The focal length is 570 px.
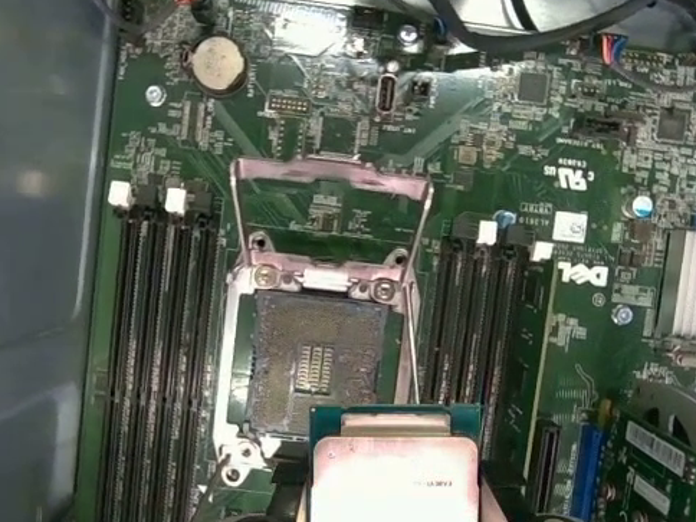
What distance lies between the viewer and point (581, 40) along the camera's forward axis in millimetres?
224

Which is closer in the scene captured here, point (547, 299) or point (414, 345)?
point (547, 299)

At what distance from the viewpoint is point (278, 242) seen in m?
0.228

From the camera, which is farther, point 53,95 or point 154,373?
point 154,373

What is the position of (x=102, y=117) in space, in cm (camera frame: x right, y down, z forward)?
(-9.5, -5.6, 22.2)

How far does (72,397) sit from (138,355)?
0.101 feet

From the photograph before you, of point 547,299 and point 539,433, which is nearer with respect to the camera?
point 547,299

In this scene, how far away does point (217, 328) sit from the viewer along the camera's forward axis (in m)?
0.228

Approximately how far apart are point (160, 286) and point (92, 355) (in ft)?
0.130

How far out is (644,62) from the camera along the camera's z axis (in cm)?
22.4

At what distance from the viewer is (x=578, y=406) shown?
0.757 feet

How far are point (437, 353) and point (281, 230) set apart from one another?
7.9 centimetres

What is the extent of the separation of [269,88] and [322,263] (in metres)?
0.072

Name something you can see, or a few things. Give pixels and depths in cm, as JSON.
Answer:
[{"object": "cpu", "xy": [393, 511], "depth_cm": 14.0}, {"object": "open socket", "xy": [319, 365], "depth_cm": 22.7}, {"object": "raised load plate", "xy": [328, 206], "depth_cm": 22.7}]

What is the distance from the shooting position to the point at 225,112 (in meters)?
0.225

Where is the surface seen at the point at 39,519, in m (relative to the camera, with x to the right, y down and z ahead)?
(-0.118, 0.099, 0.218)

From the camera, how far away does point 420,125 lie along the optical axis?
0.740 feet

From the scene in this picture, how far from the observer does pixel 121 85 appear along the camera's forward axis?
8.85 inches
